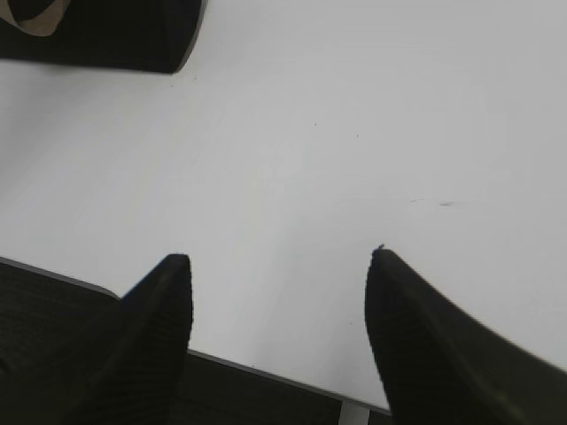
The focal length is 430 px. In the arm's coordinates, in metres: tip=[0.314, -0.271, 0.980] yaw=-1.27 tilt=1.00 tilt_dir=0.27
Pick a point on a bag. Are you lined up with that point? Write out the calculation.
Bag: pixel (133, 34)
Going straight down, the gripper lands at: (267, 363)
Gap right in the image ≈ -0.092 m
Gap up in the image ≈ 0.209 m
Image right, in the arm's axes = (cos(yaw), sin(yaw)) = (cos(-1.27), sin(-1.27)) = (0.296, -0.955)
Image up, in the arm's axes = (-sin(yaw), cos(yaw)) = (0.955, 0.296)
Move = gap right * image right + gap up * image up = -0.092 * (0.296, -0.955) + 0.209 * (0.955, 0.296) = (0.172, 0.150) m
New position = tip + move = (0.314, -0.271) + (0.172, 0.150) = (0.486, -0.121) m
Distance to move = sqrt(0.172^2 + 0.150^2) = 0.228 m
Lined up (within 0.02 m)? 0.228 >= 0.02, so no
